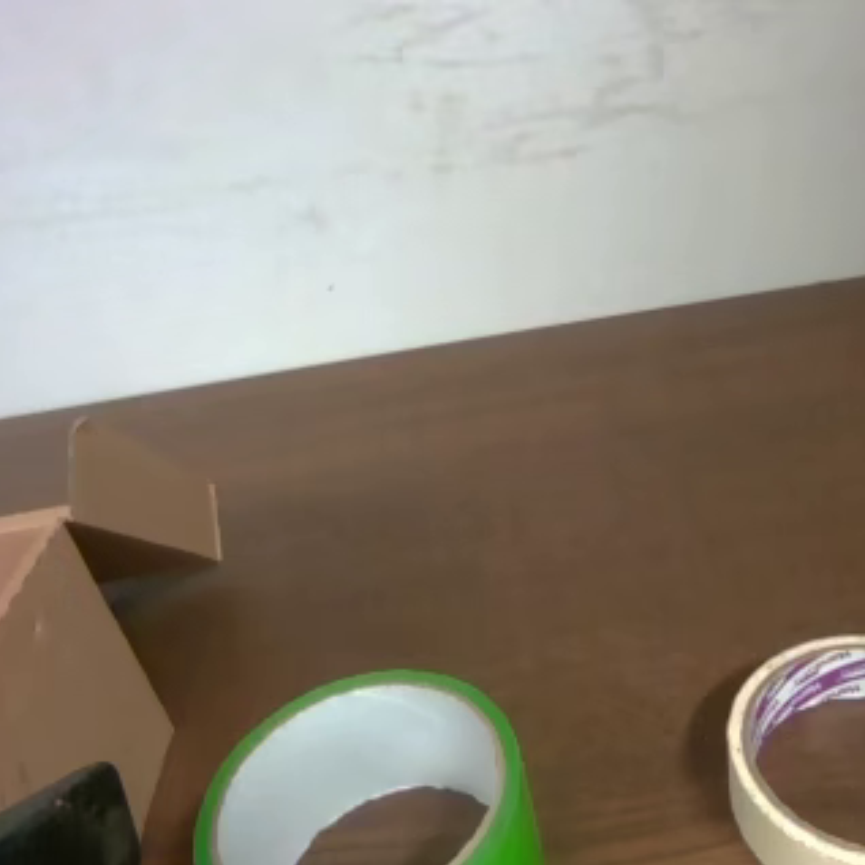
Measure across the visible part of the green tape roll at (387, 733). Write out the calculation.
Actual size ≈ 9.1 cm
Edges: (197, 825), (534, 825)
Size in the image = 534 − 197 = 337 px
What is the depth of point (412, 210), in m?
0.56
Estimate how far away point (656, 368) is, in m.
0.54
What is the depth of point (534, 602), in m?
0.37
